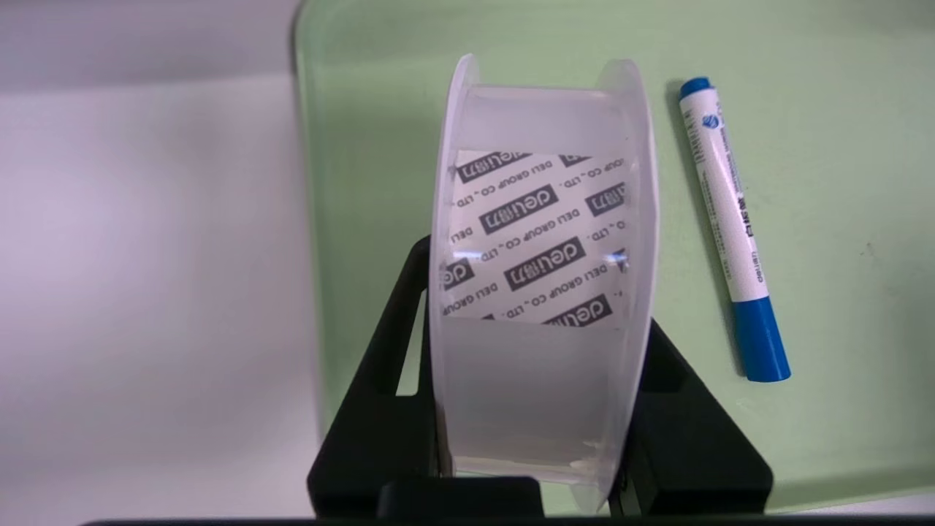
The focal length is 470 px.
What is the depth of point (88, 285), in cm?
21.0
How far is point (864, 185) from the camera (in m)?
0.239
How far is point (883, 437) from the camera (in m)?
0.229
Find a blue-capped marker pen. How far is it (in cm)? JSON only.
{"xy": [757, 331], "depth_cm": 21.5}
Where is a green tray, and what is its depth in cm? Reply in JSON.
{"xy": [819, 66], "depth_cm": 24.3}
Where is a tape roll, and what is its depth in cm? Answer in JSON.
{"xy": [546, 218], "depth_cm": 12.4}
